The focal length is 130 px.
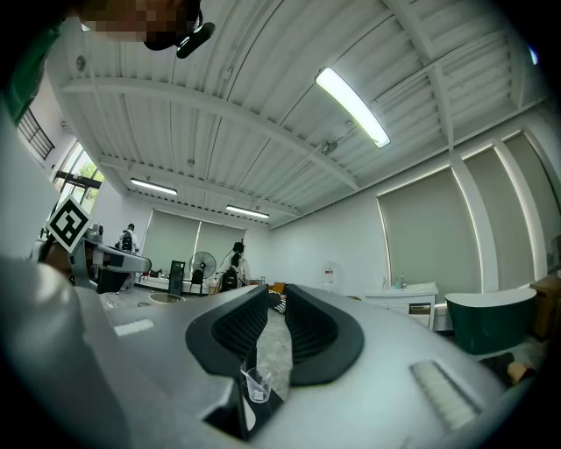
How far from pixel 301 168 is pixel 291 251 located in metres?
2.437

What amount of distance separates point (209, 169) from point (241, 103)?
1450 mm

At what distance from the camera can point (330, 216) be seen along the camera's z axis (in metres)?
2.988

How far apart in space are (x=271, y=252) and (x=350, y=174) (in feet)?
11.656

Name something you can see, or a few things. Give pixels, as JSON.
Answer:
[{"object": "cup", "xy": [257, 384]}]

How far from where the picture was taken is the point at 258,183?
8.838 ft

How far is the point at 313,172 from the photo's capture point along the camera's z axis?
2.286 metres

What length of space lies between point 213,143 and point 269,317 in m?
3.409

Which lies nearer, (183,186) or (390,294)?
(390,294)

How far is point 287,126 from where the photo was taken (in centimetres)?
148.0

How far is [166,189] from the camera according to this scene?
2302mm

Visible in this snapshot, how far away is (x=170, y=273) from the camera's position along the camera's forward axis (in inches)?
108.63

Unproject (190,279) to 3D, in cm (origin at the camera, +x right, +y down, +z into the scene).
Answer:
(-267.2, 181.9, 346.8)

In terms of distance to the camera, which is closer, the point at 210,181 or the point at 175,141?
the point at 175,141

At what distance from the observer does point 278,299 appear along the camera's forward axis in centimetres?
288.1

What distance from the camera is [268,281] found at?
14.471 ft

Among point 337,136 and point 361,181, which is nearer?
point 337,136

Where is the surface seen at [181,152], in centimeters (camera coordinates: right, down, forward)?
(-162.0, -114.3, 179.8)
